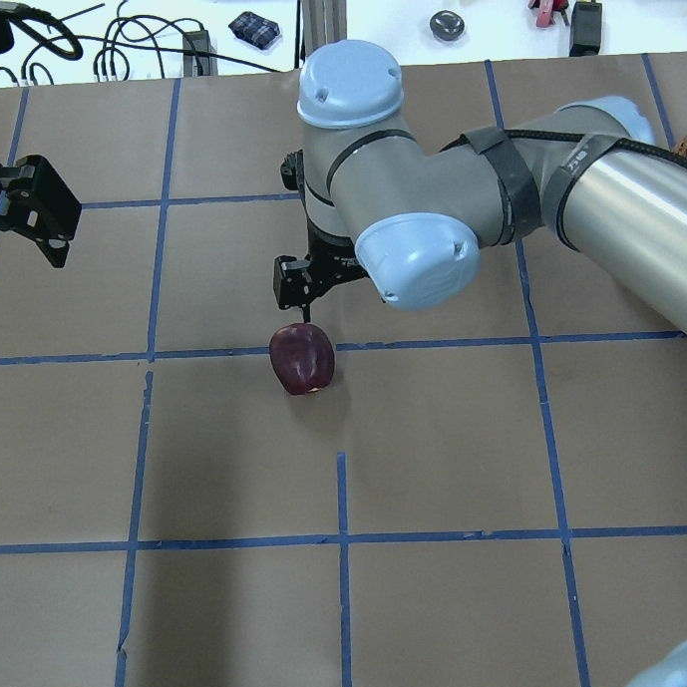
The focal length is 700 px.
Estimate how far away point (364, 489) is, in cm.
80.5
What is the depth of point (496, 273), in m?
0.913
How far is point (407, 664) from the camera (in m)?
0.725
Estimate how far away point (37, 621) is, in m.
0.767
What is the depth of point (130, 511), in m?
0.810
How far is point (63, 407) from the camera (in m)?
0.870
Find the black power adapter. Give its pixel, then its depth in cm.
(584, 35), 115.4 cm
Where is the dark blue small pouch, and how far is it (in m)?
(255, 30), 1.209 m
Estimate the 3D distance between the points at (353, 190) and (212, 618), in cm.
50.3
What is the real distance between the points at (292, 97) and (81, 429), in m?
0.580
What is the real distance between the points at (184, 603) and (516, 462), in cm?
40.9
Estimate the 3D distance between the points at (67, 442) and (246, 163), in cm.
46.6
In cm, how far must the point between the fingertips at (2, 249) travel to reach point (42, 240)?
6.6
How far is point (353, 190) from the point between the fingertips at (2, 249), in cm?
26.9
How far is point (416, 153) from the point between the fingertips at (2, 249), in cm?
31.7
